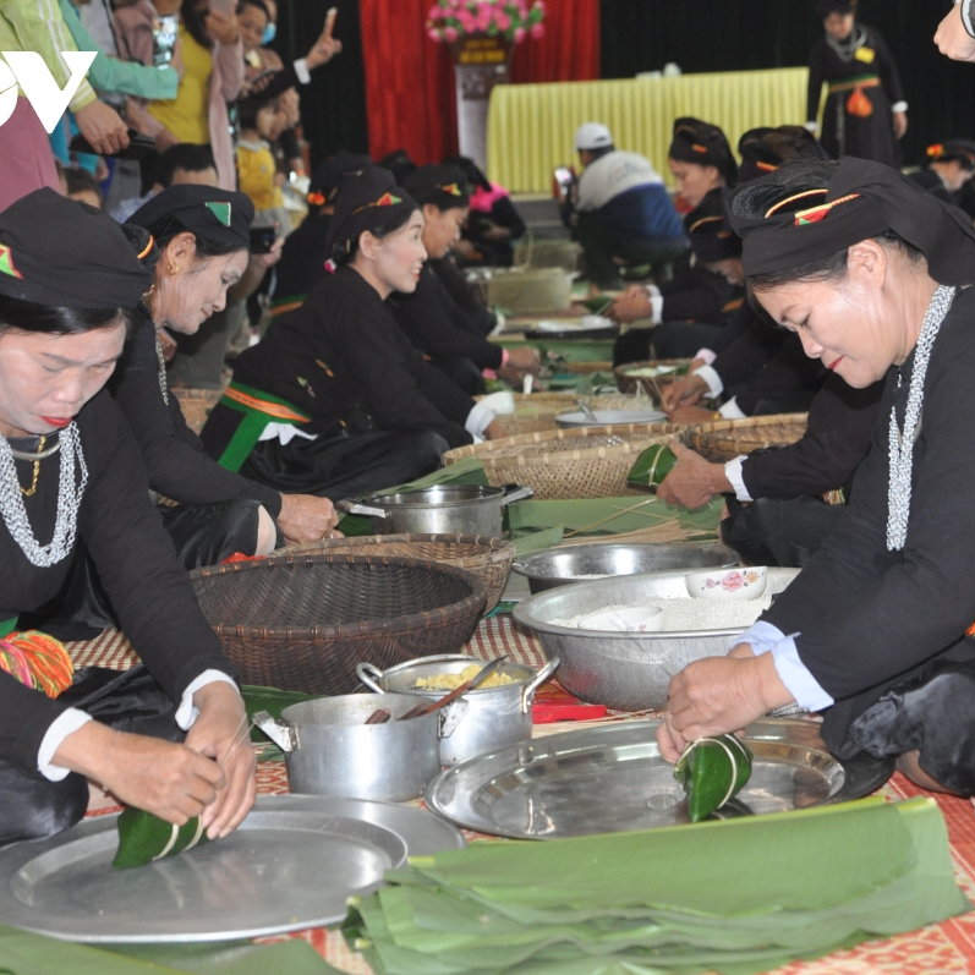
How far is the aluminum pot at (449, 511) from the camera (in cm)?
283.2
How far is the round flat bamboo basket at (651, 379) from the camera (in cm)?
479.5
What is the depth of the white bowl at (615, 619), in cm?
215.2
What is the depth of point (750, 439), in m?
3.410
